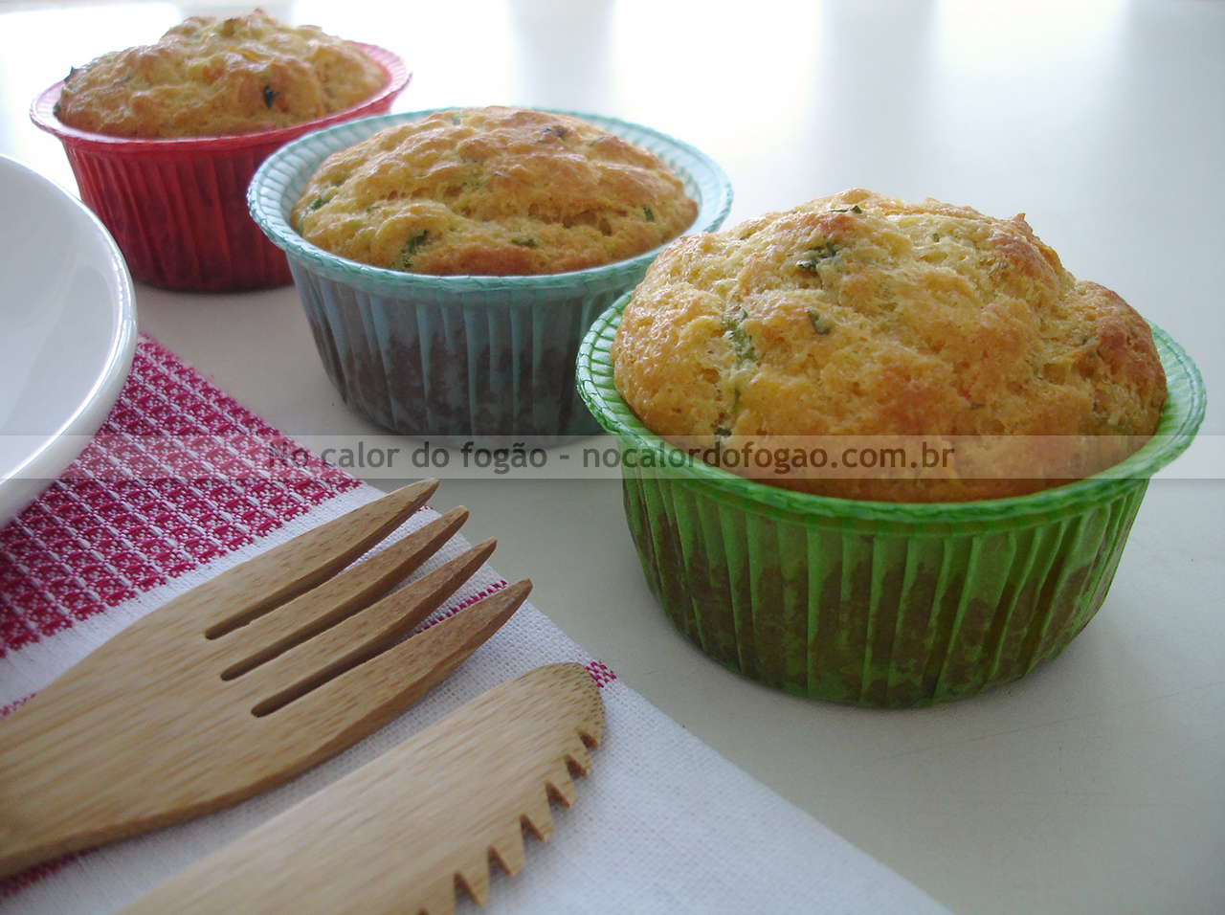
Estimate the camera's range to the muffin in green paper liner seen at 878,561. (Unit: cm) 16
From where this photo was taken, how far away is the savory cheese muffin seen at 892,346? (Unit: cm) 17
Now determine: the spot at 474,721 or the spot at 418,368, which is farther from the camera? spot at 418,368
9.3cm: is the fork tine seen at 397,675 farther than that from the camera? Yes
